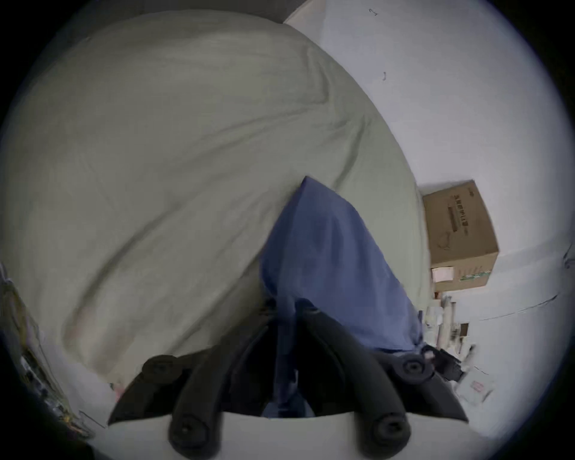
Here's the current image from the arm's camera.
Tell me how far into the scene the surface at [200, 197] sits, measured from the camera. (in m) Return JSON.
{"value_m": 0.085}

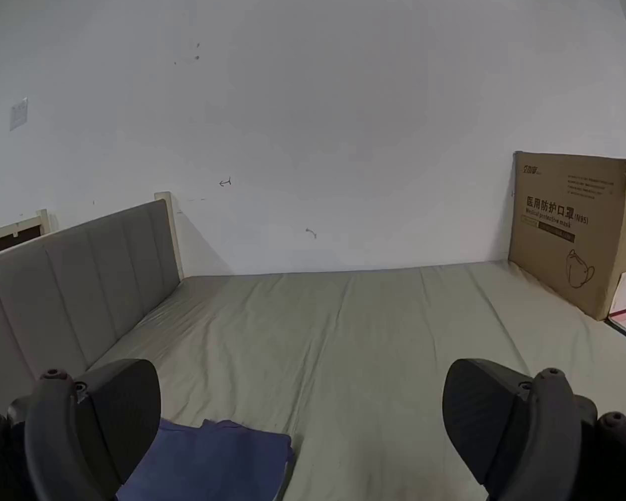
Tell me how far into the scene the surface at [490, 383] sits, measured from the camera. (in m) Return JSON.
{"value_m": 0.067}

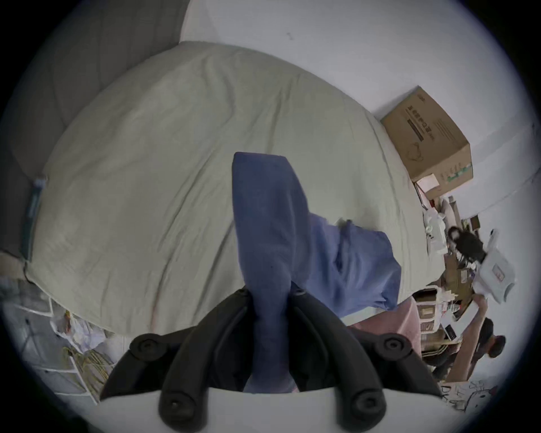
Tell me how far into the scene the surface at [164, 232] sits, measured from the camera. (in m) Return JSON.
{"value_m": 0.178}

